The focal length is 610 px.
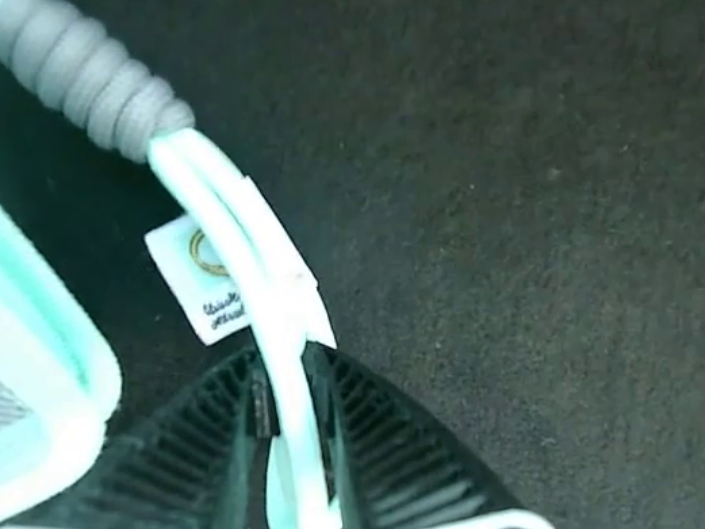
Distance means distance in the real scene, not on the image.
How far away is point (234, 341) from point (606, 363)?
0.309ft

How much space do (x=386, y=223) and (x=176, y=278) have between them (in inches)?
1.96

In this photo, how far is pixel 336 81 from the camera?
0.446 feet

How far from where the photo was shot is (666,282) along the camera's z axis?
0.15m

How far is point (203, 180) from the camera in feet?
0.36

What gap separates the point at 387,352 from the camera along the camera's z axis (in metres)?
0.15

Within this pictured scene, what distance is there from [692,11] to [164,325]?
0.463 ft

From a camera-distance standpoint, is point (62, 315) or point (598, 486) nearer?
point (62, 315)

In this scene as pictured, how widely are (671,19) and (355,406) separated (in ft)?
0.37

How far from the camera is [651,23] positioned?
0.14 metres

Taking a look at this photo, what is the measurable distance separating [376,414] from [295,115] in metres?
0.07

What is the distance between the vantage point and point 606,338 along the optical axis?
0.511 ft

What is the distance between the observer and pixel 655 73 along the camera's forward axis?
0.14 metres

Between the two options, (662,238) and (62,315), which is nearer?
(62,315)

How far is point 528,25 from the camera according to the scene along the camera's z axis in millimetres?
137

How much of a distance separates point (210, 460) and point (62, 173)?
78 mm

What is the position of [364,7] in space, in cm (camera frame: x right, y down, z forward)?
(0.3, -5.6, 13.3)

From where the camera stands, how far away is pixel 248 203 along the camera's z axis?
0.11m

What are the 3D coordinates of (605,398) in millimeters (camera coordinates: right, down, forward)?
(66, 35, 160)

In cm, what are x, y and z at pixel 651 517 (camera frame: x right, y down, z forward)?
(8.2, 6.9, 16.9)
